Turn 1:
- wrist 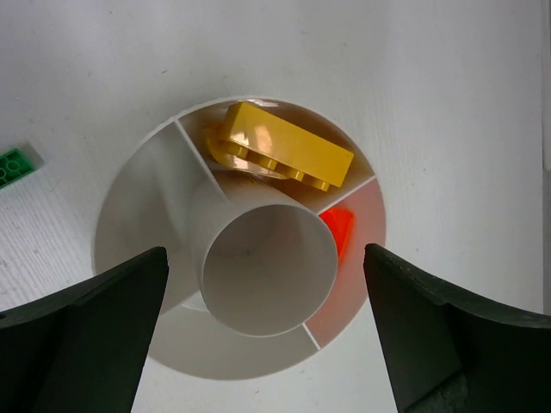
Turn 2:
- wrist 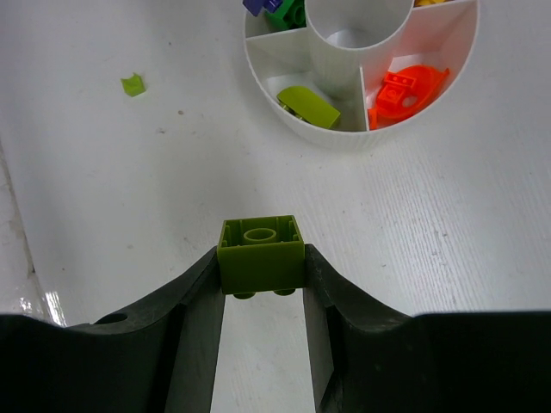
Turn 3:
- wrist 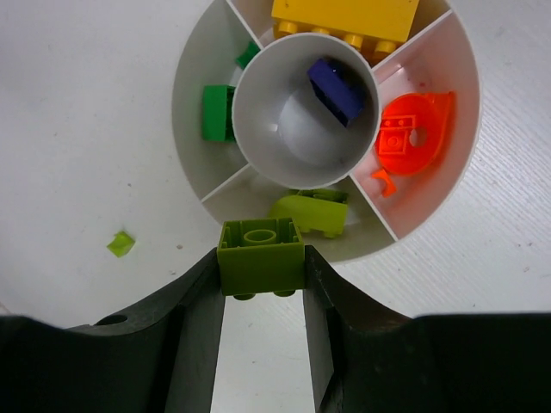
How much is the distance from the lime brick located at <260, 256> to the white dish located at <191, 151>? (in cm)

9.5 centimetres

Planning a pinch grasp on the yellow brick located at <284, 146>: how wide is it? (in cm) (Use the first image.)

2.3 centimetres

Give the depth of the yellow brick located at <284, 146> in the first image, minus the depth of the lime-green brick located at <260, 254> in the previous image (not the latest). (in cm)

3.7 centimetres

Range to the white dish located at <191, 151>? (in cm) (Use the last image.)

19.3 centimetres

